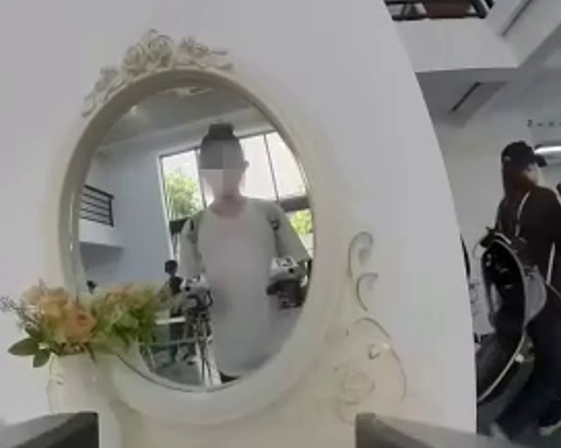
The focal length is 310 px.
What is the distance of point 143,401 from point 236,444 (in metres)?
0.177

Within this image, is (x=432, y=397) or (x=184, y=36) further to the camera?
(x=184, y=36)

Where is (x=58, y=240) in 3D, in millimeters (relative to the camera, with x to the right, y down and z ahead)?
(-407, 21, 485)

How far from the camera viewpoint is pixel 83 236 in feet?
1.756

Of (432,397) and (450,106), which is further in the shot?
(450,106)

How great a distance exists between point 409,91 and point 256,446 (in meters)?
0.668

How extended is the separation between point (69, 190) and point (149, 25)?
1.209ft

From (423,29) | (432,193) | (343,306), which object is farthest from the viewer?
(423,29)

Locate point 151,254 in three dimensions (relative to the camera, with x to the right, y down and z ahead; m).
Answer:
(-0.234, 0.054, 0.533)

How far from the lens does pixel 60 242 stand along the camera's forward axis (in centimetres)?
48.8

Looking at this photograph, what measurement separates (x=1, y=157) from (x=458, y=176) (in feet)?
13.747

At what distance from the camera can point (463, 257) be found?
51.1cm

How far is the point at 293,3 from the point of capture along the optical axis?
0.566 m

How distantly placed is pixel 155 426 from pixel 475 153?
433.8cm

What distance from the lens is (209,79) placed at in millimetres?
534

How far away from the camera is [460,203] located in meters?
3.601

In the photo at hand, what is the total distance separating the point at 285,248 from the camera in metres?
0.512

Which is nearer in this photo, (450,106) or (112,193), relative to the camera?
(112,193)

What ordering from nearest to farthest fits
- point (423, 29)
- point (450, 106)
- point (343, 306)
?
point (343, 306) → point (423, 29) → point (450, 106)

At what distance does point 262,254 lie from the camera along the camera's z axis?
518mm

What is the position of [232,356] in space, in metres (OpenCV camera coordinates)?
(-0.077, 0.222, 0.489)

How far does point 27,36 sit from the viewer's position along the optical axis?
57.7 cm

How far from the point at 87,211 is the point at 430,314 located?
651mm
